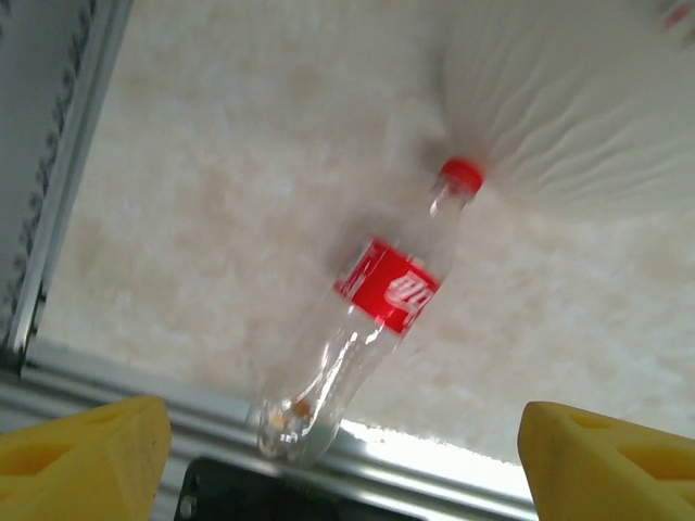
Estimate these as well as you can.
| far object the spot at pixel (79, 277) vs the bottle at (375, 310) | the spot at pixel (79, 277) |
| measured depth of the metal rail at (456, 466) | 329 mm |
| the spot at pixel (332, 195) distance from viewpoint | 342 mm |
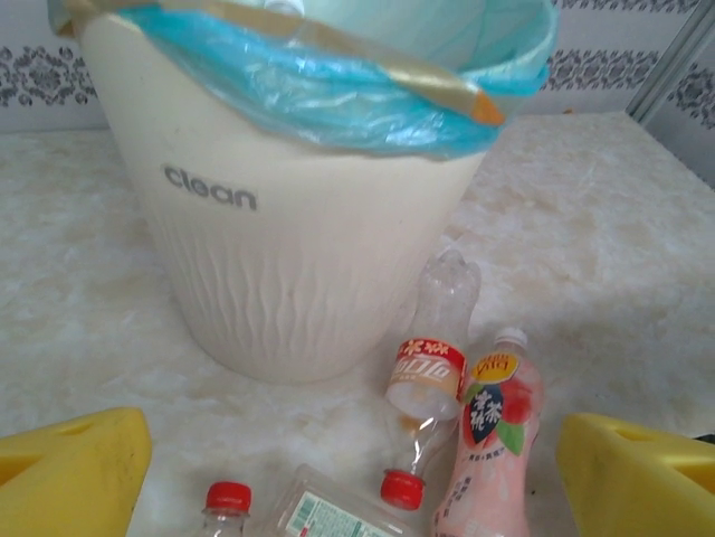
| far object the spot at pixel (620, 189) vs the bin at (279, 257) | the spot at pixel (620, 189) |
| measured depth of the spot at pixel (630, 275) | 553 mm |
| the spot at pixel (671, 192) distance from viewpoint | 687 mm |
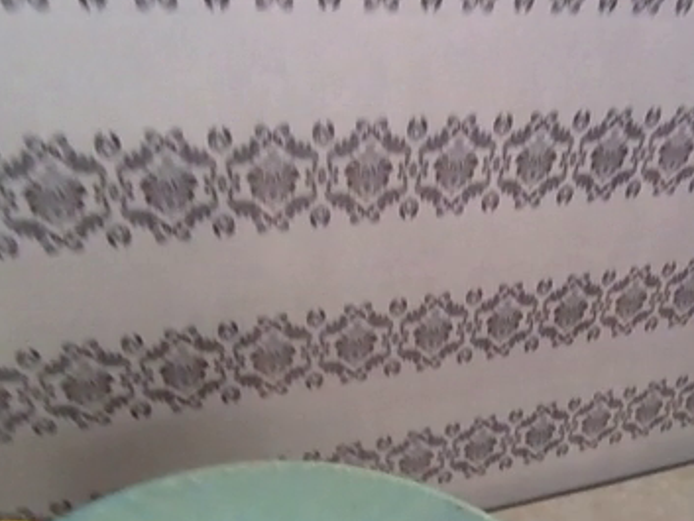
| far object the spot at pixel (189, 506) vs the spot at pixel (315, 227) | the spot at pixel (315, 227) |
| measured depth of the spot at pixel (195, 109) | 434 mm |
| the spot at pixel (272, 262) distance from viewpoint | 498 mm |
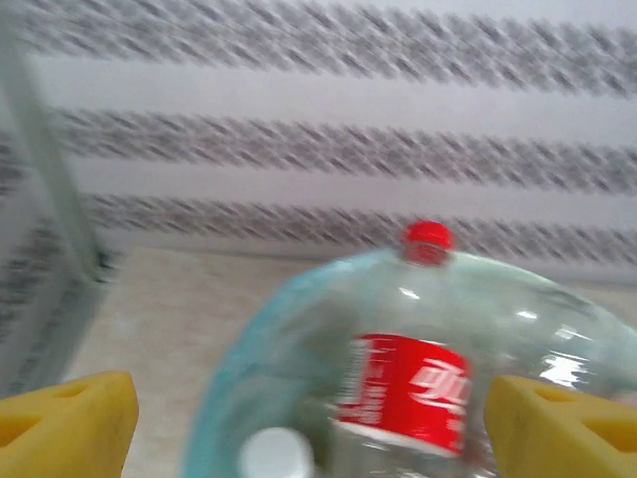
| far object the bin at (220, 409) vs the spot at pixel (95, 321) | the spot at pixel (95, 321) |
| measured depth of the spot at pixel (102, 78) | 475 mm |
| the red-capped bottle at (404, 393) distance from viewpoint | 193 mm |
